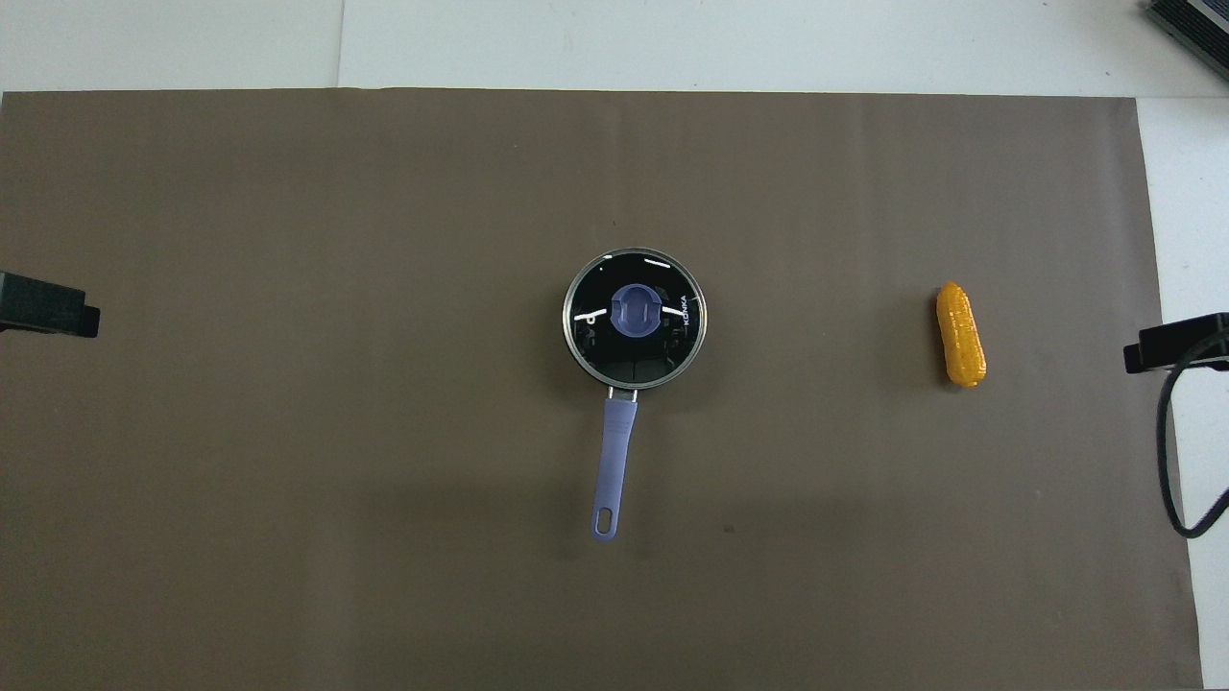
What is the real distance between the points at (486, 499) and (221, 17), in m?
0.79
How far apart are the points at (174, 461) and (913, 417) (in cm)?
96.5
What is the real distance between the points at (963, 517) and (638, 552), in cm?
42.5
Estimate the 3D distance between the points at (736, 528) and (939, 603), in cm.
27.5
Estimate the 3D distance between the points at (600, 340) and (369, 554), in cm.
40.5
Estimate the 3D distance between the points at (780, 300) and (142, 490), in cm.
86.6
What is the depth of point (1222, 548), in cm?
85.1
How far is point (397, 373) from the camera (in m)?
0.87
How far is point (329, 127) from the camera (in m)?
0.93
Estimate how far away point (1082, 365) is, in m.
0.88
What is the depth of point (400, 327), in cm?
88.5
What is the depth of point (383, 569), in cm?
84.0
